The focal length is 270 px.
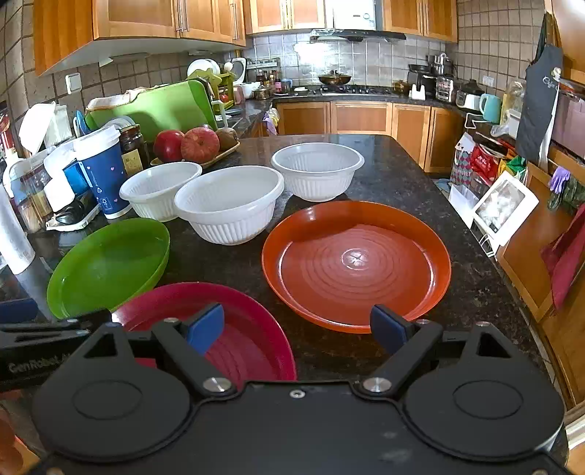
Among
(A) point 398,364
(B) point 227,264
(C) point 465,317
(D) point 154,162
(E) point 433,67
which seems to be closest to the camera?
(A) point 398,364

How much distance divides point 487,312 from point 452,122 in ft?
8.824

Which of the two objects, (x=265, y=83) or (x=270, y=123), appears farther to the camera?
(x=265, y=83)

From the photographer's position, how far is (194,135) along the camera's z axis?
0.469m

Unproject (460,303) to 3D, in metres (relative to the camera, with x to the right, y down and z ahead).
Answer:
(0.151, 0.059, 0.218)

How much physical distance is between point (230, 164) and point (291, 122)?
206.9 cm

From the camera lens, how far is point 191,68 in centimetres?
152.9

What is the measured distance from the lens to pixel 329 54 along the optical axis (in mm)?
2401

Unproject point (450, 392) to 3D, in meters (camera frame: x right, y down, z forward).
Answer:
(0.034, 0.035, 0.048)

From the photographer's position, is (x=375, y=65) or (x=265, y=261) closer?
(x=265, y=261)

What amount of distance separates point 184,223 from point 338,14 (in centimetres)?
265.7

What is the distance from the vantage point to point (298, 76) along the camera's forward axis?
257.4cm

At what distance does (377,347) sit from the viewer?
0.640 ft

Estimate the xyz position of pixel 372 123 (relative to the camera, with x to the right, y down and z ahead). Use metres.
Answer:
(0.680, -1.094, 2.328)

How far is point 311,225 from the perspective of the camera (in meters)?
0.314

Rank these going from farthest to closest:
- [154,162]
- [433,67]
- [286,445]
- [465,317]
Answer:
1. [433,67]
2. [154,162]
3. [465,317]
4. [286,445]

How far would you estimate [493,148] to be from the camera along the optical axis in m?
1.504

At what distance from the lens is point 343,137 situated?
0.620 metres

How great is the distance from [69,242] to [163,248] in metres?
0.234

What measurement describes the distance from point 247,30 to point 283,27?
34.7 centimetres

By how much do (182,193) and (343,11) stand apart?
2.678m

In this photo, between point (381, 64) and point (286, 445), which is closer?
point (286, 445)

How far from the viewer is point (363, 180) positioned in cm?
42.8
